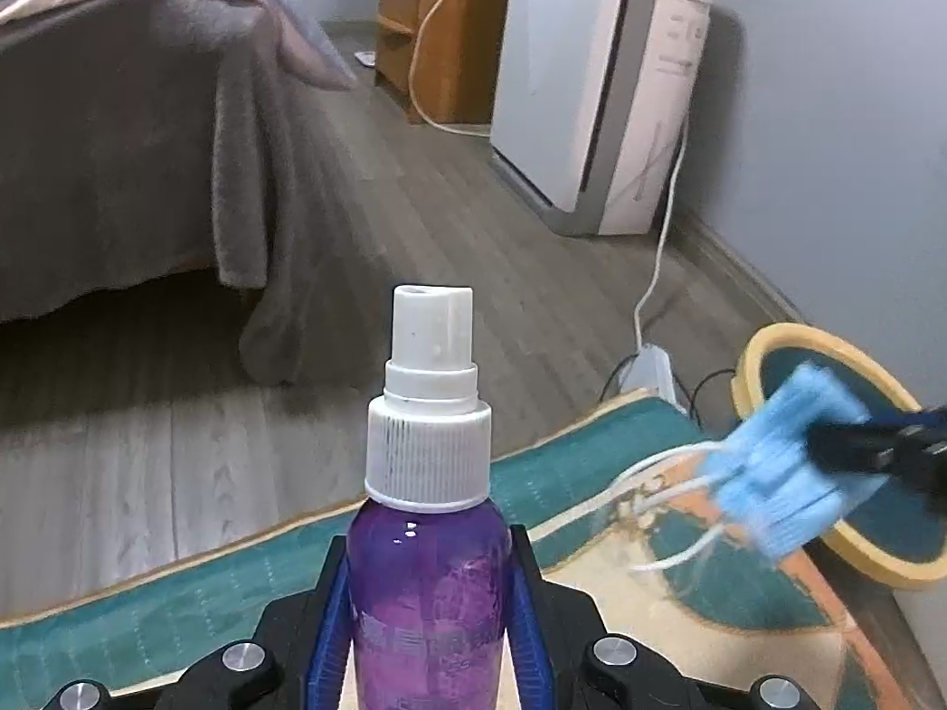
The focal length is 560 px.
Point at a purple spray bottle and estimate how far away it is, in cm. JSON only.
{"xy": [429, 547], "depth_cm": 9.5}
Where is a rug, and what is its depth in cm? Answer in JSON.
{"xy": [735, 620], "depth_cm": 26.8}
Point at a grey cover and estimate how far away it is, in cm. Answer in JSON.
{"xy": [122, 138], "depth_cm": 45.7}
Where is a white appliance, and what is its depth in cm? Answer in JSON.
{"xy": [604, 37], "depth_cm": 73.2}
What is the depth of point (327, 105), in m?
1.49
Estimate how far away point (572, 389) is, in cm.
72.7
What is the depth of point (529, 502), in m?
0.31
